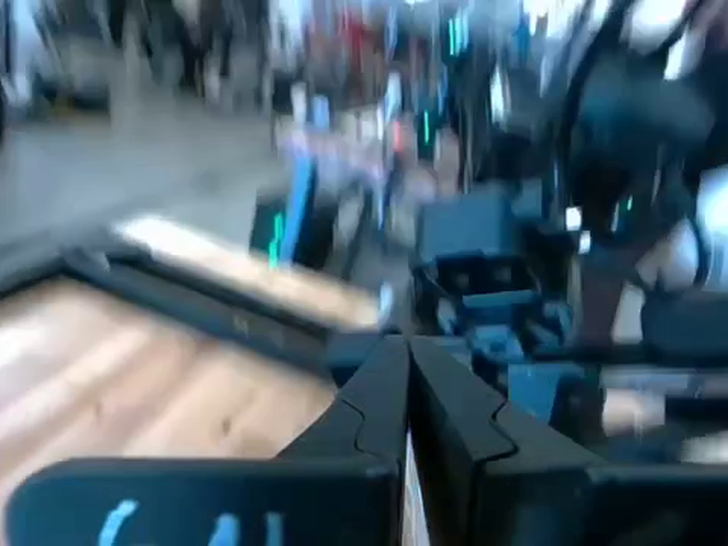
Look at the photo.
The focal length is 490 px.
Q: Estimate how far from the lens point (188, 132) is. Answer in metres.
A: 3.8
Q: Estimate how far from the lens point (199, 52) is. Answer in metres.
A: 3.9
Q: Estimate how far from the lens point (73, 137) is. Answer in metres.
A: 3.1
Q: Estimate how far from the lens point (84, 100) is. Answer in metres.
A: 3.5
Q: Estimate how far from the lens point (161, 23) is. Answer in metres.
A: 3.8
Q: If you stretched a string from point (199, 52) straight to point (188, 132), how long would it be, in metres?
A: 0.6
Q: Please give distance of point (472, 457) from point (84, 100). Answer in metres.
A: 4.1
